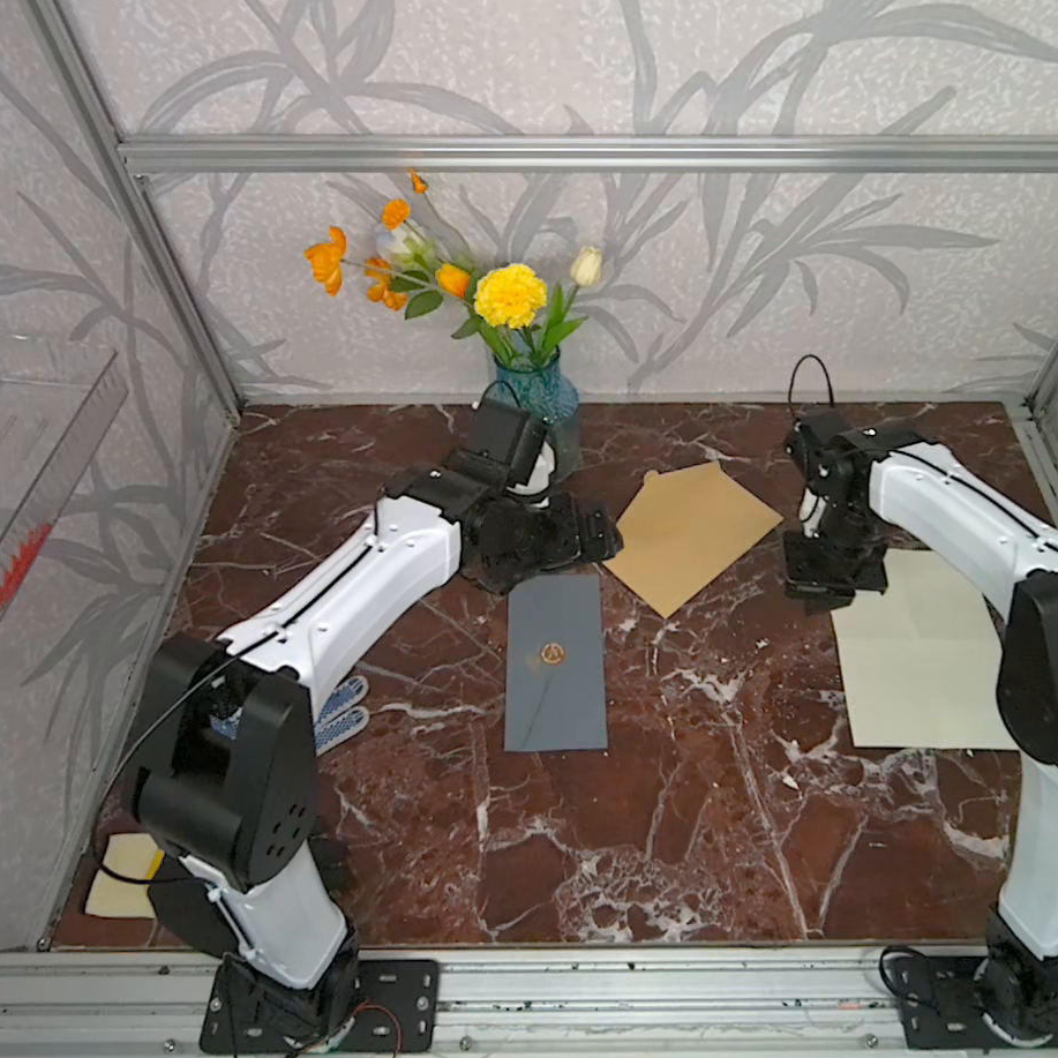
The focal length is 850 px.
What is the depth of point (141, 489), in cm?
105.3
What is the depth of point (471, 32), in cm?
88.6
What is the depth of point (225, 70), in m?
0.908
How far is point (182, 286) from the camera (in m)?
1.082
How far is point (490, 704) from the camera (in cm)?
94.0
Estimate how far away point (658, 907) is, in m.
0.805
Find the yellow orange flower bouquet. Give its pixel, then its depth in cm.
(409, 263), 102.9 cm
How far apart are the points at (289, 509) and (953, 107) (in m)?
0.940
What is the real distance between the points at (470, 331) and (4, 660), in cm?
56.9
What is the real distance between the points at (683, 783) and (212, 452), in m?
0.821
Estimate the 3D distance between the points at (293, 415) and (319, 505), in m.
0.184
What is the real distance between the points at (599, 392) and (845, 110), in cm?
51.0
